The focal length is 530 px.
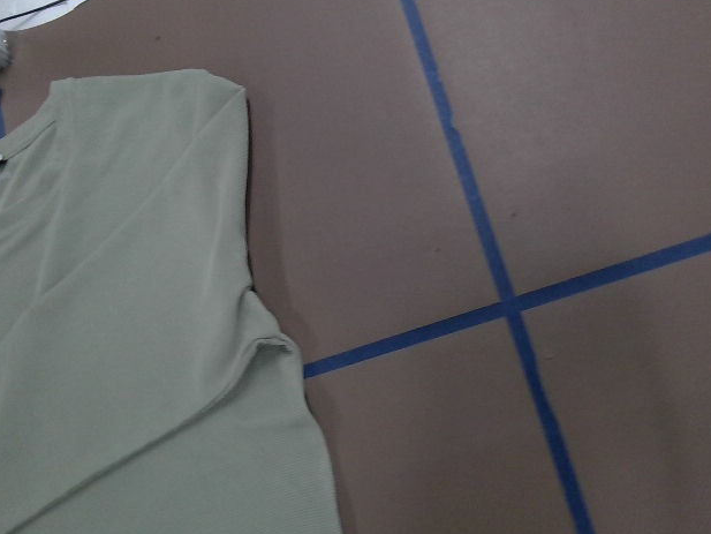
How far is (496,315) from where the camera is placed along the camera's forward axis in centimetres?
34.6

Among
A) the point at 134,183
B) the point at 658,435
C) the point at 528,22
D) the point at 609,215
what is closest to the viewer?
the point at 658,435

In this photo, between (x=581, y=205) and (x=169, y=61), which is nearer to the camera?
(x=581, y=205)

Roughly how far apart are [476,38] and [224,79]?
0.203 metres

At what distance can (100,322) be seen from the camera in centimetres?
43.5

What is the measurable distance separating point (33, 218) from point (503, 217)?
1.338 ft

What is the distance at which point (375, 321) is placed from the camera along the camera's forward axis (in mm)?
369

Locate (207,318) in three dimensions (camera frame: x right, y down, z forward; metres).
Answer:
(-0.110, 0.039, 0.399)

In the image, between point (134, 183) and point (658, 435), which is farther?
point (134, 183)

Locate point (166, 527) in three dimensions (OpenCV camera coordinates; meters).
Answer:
(-0.136, 0.188, 0.385)

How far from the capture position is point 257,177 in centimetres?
41.9

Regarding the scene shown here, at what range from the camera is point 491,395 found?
13.30 inches

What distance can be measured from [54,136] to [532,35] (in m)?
0.421

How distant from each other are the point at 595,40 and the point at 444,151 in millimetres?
124

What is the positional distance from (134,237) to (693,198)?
407mm

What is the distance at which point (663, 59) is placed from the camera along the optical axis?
0.344 meters

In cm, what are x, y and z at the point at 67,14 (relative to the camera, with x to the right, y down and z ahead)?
(-27.9, -24.5, 51.7)

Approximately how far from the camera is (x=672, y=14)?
34.7 cm

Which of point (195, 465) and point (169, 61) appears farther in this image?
point (169, 61)

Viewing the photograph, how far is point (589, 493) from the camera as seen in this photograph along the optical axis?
1.022ft

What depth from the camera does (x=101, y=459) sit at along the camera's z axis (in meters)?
0.409

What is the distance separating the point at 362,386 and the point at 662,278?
200mm

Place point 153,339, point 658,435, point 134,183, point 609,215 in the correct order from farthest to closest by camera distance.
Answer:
point 134,183 > point 153,339 > point 609,215 > point 658,435
